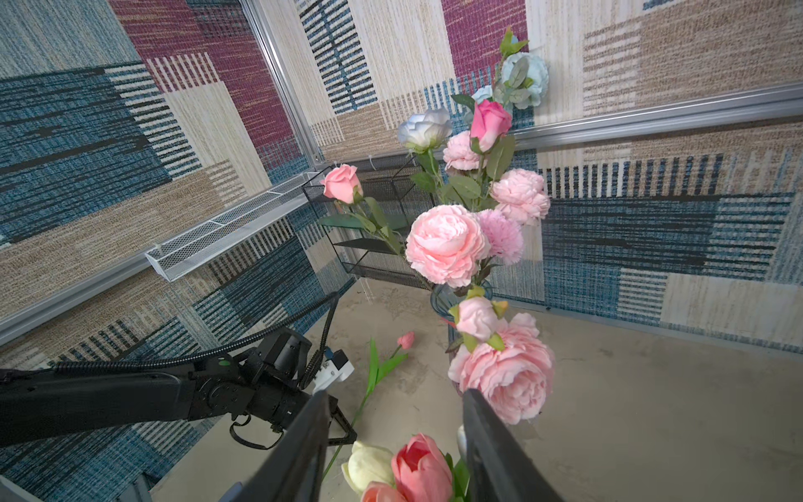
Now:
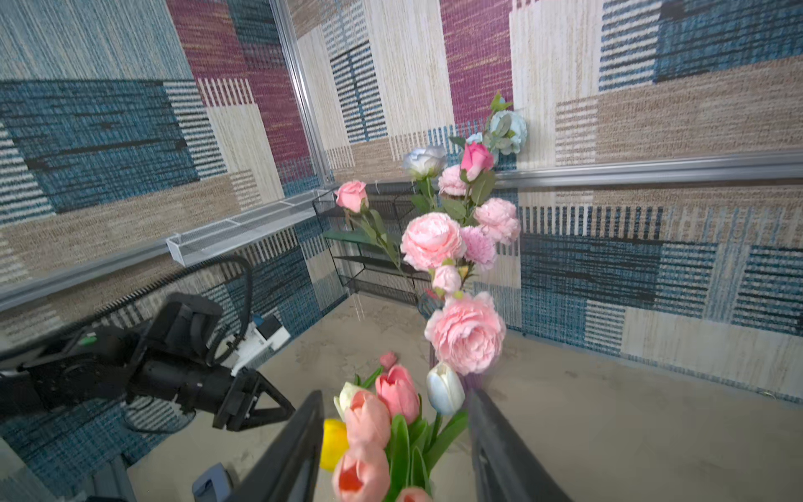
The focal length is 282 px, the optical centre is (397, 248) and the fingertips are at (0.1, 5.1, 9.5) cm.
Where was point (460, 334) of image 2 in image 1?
[499, 382]
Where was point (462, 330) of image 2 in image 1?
[502, 377]
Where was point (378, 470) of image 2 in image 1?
out of view
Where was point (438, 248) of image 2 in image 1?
[455, 252]
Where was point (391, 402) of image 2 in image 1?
[416, 493]
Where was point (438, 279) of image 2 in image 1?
[466, 323]
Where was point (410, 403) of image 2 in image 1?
[440, 490]
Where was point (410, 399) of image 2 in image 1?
[439, 485]
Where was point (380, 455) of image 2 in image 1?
out of view
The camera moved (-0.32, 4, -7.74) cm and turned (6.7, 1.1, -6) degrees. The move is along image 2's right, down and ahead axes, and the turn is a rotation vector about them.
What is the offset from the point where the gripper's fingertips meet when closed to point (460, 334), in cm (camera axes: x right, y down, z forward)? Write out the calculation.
Same point in image 1: (499, 382)
Lens distortion: small
Corrected for the turn = (499, 382) rotated by (-6.7, -1.1, 6) degrees = (482, 434)
Disparity in y = 434 - 334 = 100 px
Pixels from centre = 434 - 248 = 186 px
Depth = (focal length * move down - pixels from centre * move ahead) / disparity = (282 * 4 - 186 * (-7.74)) / 100 = (1128 - (-1439.64)) / 100 = 2567.64 / 100 = 25.7 cm
Right of the camera ≈ 5.8 cm
Down from the camera ≈ 7.2 cm
Offset = (right, down, depth) - fingertips = (5.8, 7.2, 25.7) - (0.1, 5.1, 9.5) = (5.7, 2.1, 16.2) cm
Is that point where the fingertips would close? no
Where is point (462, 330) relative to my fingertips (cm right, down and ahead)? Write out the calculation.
Same point in image 1: (502, 377)
Lens distortion: small
Corrected for the turn = (502, 377) rotated by (-6.7, -1.1, 6) degrees = (486, 429)
Disparity in y = 429 - 330 = 99 px
Pixels from centre = 429 - 248 = 181 px
Depth = (focal length * move down - pixels from centre * move ahead) / disparity = (282 * 4 - 181 * (-7.74)) / 99 = (1128 - (-1400.94)) / 99 = 2528.94 / 99 = 25.5 cm
Right of the camera ≈ 6.0 cm
Down from the camera ≈ 6.9 cm
Offset = (right, down, depth) - fingertips = (6.0, 6.9, 25.5) - (0.1, 5.1, 9.5) = (5.9, 1.8, 16.0) cm
Is that point where the fingertips would close? no
